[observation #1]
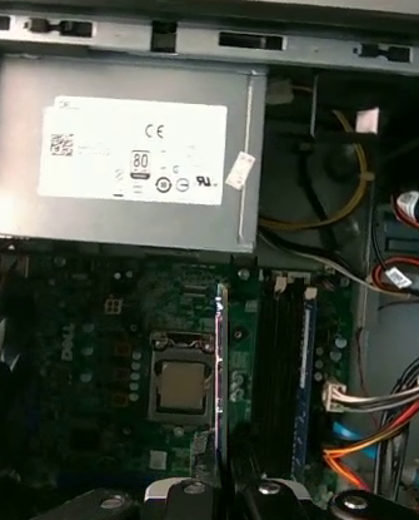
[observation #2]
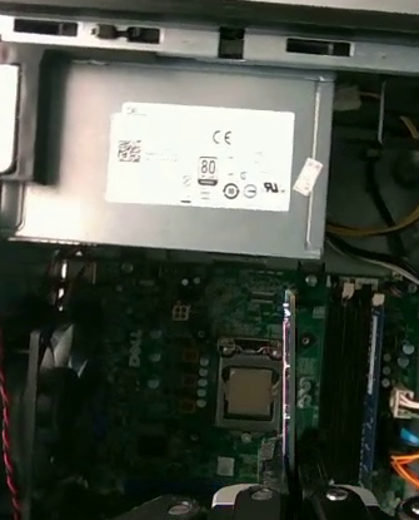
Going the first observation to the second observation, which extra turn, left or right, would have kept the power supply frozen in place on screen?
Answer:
Right
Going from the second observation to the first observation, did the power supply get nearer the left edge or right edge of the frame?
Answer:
Left edge
